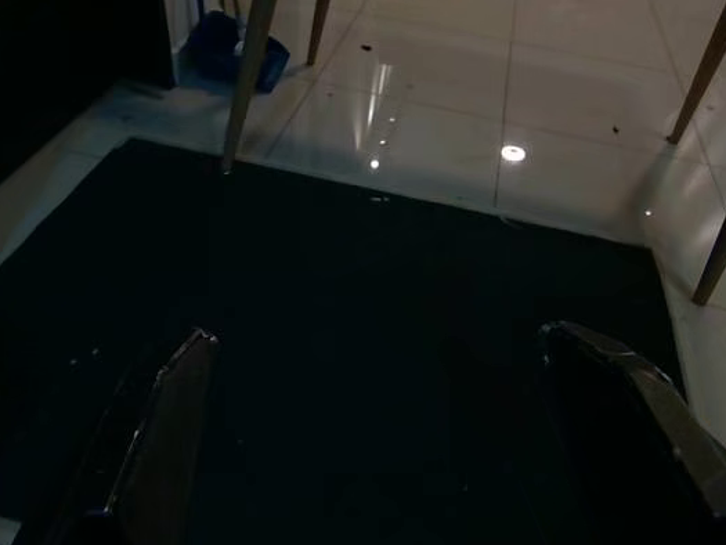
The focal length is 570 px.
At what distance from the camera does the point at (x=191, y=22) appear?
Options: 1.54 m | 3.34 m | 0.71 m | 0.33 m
1.54 m
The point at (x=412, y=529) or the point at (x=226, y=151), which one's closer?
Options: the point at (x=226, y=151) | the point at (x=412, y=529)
the point at (x=412, y=529)
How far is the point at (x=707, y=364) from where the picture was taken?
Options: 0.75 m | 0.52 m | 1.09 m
1.09 m
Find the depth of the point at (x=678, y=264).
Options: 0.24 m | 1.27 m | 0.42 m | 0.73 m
1.27 m
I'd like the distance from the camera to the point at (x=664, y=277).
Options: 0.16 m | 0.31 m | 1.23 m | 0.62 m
1.23 m
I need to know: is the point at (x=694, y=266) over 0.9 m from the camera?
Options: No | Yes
Yes
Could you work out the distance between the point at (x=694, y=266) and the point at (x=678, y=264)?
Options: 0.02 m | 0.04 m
0.04 m
